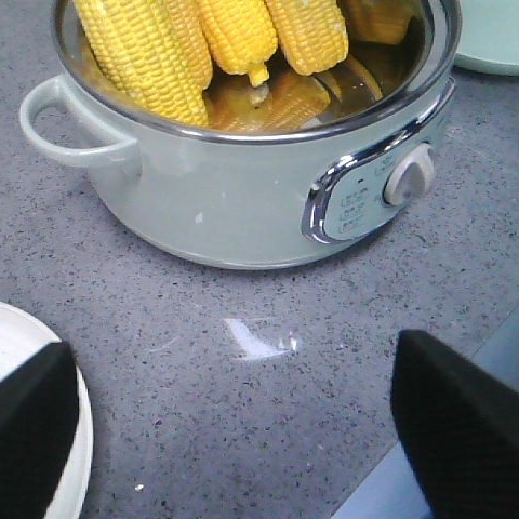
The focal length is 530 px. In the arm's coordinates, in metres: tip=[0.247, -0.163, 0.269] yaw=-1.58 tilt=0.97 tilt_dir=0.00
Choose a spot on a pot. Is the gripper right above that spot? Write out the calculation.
Pot: pixel (221, 199)
Going straight down, the gripper lands at: (228, 504)
Gap right in the picture ≈ -0.005 m
Gap up in the picture ≈ 0.135 m
Picture right, in the arm's axes = (cos(yaw), sin(yaw)) = (cos(-1.58), sin(-1.58)) = (-0.009, -1.000)
Picture up, in the arm's axes = (-sin(yaw), cos(yaw)) = (1.000, -0.009)
Move = gap right × picture right + gap up × picture up = -0.005 × (-0.009, -1.000) + 0.135 × (1.000, -0.009) = (0.135, 0.004) m
Target = tip + move = (0.247, -0.163) + (0.135, 0.004) = (0.382, -0.159) m
Distance to move = √(0.135² + 0.004²) = 0.135 m
Lined up (within 0.02 m)? 0.135 ≥ 0.02, so no
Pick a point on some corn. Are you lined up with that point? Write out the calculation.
Corn: pixel (238, 26)
Going straight down, the gripper lands at: (228, 504)
Gap right in the picture ≈ 0.005 m
Gap up in the picture ≈ 0.275 m
Picture right, in the arm's axes = (cos(yaw), sin(yaw)) = (cos(-1.58), sin(-1.58)) = (-0.009, -1.000)
Picture up, in the arm's axes = (-sin(yaw), cos(yaw)) = (1.000, -0.009)
Move = gap right × picture right + gap up × picture up = 0.005 × (-0.009, -1.000) + 0.275 × (1.000, -0.009) = (0.275, -0.007) m
Target = tip + move = (0.247, -0.163) + (0.275, -0.007) = (0.522, -0.170) m
Distance to move = √(0.275² + (-0.007)²) = 0.275 m
Lined up (within 0.02 m)? 0.275 ≥ 0.02, so no
